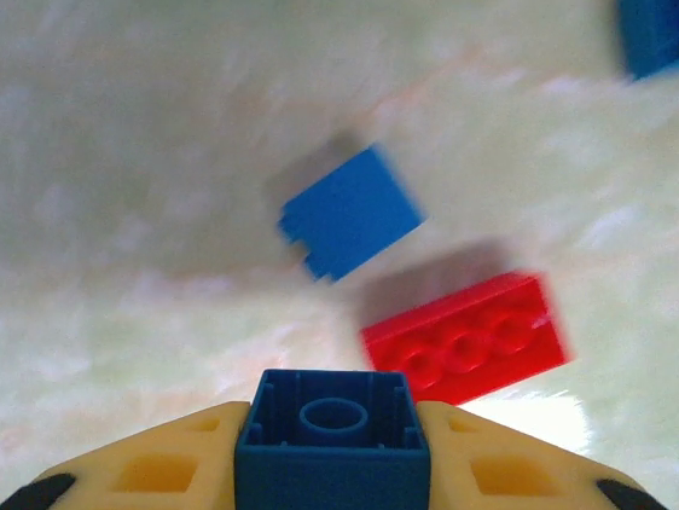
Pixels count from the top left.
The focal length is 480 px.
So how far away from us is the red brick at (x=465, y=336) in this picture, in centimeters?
16.0 cm
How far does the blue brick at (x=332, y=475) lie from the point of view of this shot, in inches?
2.8 in
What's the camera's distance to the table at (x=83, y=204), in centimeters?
17.0 cm
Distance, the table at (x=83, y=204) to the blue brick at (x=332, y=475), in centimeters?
14.4 cm
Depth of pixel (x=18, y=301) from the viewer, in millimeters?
170 mm
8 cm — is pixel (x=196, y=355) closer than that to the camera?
No
